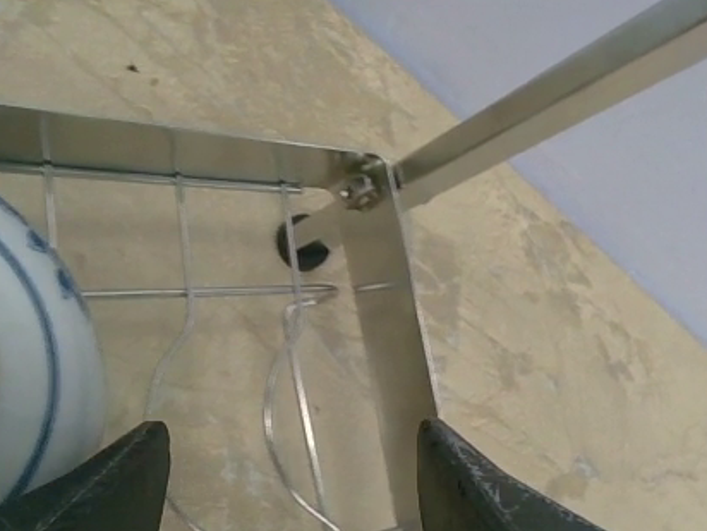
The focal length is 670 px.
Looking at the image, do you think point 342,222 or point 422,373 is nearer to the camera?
point 422,373

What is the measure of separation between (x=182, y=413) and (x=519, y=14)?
0.24 meters

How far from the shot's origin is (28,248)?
0.13 metres

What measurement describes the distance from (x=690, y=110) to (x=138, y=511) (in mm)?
331

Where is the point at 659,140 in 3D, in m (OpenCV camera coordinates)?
(0.161, -0.065, 0.361)

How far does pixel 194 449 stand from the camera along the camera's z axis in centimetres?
22.9

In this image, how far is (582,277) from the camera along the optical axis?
15.99 inches

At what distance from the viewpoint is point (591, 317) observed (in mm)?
401

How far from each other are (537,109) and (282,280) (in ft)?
0.43

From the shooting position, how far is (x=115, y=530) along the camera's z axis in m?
0.10

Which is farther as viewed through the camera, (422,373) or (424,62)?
(424,62)

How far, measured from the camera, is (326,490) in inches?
10.12

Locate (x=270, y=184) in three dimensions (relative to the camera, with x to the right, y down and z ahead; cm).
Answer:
(-2.7, -2.6, 22.1)

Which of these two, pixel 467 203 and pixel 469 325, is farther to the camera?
pixel 467 203

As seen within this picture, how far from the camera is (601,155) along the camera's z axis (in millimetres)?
378

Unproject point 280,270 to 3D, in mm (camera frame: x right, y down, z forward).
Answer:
(-30, 2, 274)

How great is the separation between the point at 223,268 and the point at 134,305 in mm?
39

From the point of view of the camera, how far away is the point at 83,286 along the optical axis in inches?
8.77

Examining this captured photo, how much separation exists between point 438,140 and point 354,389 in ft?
0.39

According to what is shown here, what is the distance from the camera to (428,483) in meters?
0.13

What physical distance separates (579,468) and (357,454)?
0.15 m

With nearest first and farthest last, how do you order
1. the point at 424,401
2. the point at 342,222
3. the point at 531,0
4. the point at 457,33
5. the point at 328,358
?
the point at 424,401, the point at 342,222, the point at 328,358, the point at 531,0, the point at 457,33

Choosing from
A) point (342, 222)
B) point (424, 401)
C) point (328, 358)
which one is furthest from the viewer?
point (328, 358)
